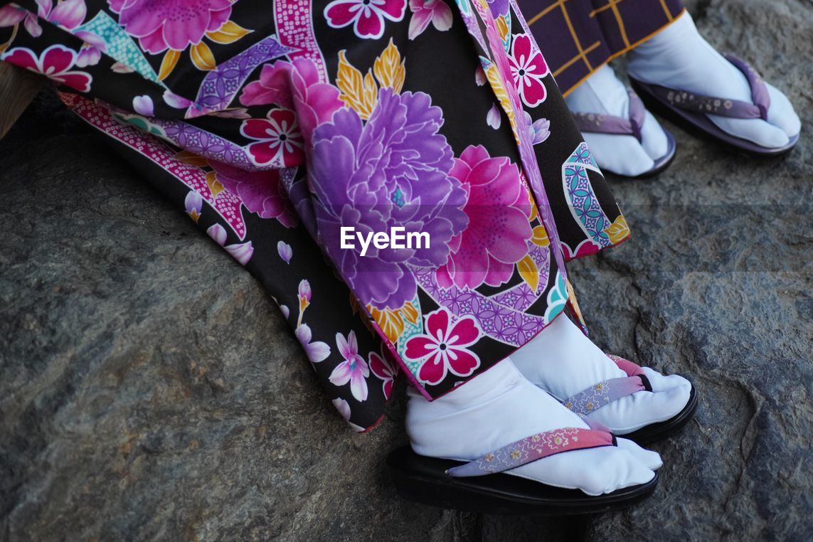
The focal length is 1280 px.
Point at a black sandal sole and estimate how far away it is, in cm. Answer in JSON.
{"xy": [497, 490], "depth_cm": 110.1}
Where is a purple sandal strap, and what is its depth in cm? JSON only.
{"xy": [533, 450], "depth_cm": 109.9}
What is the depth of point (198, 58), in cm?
101.4
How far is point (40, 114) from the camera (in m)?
1.260
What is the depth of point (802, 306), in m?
1.285
